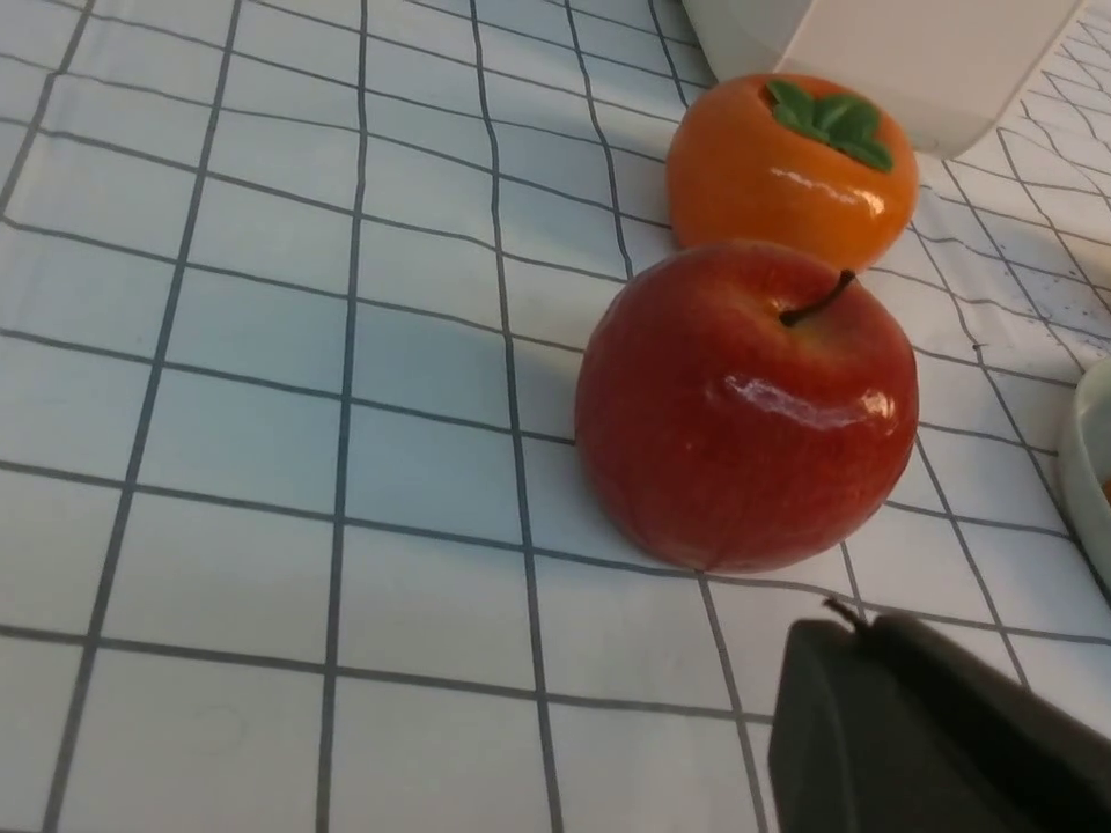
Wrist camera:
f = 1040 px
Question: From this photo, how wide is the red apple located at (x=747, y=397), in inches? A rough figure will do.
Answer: 3 in.

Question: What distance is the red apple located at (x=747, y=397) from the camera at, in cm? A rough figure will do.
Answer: 22 cm.

